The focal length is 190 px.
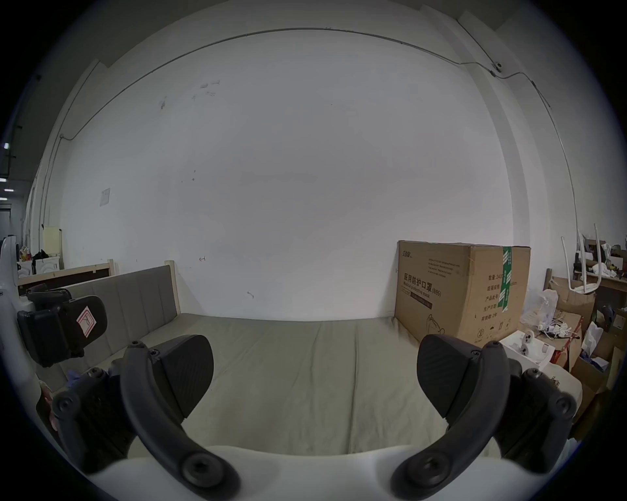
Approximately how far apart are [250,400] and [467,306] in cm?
80.2

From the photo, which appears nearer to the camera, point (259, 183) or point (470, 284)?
point (470, 284)

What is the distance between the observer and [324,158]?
104.8 centimetres

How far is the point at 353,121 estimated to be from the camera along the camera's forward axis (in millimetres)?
1027

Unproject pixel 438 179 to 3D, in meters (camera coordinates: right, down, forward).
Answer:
(0.877, -0.498, 1.047)

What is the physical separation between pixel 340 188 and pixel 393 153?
45.1 cm

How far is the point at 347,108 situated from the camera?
1.019 m

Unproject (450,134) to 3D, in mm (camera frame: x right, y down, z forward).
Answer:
(1081, -917, 1002)

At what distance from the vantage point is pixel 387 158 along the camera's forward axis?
1.044m

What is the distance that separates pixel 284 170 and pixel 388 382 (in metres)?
1.184

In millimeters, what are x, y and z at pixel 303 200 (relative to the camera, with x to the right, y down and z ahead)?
(-57, -296, 1067)

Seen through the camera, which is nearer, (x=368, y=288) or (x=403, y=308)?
(x=403, y=308)

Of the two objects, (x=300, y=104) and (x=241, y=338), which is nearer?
(x=241, y=338)

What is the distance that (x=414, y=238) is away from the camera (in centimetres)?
108.5

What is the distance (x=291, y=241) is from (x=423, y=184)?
3.103 ft

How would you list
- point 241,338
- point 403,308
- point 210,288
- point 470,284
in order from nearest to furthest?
point 470,284 → point 241,338 → point 403,308 → point 210,288

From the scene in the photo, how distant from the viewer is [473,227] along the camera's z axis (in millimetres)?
1069

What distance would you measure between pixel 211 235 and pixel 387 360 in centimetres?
118.9

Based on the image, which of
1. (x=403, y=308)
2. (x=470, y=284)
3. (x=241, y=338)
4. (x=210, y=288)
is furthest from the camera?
(x=210, y=288)

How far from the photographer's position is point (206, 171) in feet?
3.414

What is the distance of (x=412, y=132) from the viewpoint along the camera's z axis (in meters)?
1.021

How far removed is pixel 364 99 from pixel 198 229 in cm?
146.8

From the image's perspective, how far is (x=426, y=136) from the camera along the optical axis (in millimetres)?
1018
